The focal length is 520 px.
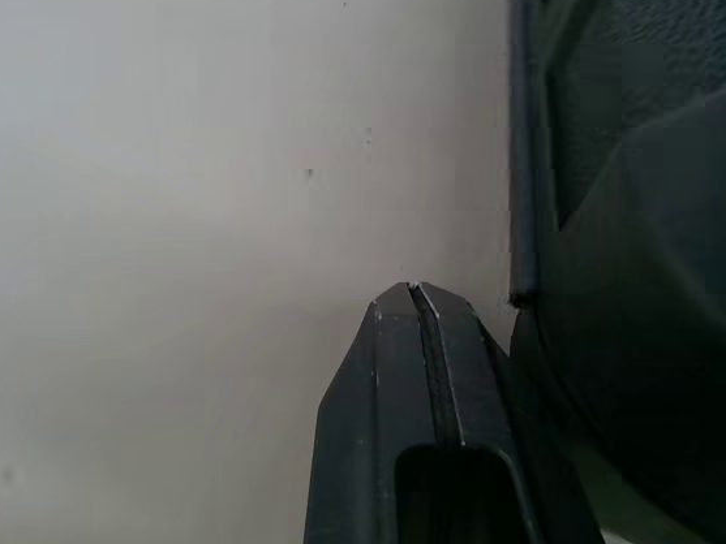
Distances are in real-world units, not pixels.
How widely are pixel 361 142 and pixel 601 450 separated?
0.250 ft

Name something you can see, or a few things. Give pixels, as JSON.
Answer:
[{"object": "case wall", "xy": [658, 288]}]

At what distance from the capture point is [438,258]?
106 millimetres

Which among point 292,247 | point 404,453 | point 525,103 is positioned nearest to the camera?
point 404,453

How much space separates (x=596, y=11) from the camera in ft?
0.238

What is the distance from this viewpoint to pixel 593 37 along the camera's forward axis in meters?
0.073

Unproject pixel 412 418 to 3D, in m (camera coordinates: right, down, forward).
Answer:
(0.006, 0.017, 0.060)

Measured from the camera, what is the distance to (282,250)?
106 mm

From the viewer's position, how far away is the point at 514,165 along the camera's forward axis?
8.7 centimetres

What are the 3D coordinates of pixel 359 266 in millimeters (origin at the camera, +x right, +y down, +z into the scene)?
(-1, -1, 106)

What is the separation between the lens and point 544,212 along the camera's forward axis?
0.252 ft

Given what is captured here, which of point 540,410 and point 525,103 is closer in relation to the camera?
point 540,410

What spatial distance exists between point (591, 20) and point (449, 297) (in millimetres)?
46

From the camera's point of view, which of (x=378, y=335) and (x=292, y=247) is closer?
(x=378, y=335)

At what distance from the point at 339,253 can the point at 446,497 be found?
0.187ft

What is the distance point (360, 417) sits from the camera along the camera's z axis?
6.1 cm

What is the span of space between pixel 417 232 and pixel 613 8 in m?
0.053

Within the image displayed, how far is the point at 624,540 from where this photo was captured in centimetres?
7.8
